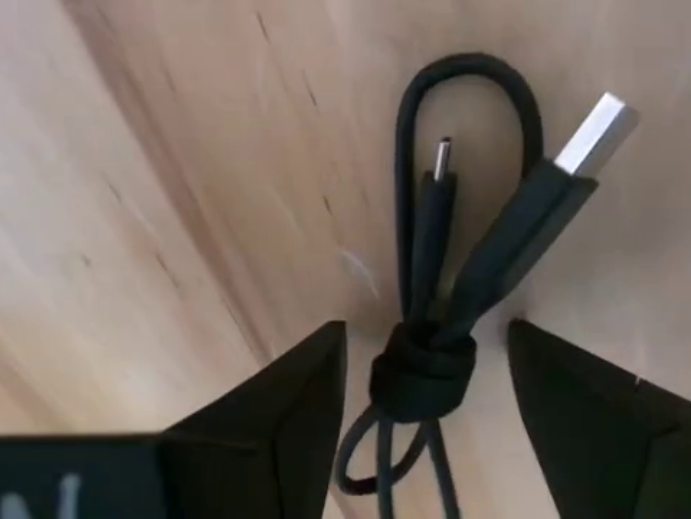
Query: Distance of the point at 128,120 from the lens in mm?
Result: 100
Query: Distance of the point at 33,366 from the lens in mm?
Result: 134
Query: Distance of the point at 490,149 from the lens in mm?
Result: 90
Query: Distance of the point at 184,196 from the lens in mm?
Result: 105
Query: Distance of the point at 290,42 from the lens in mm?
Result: 88
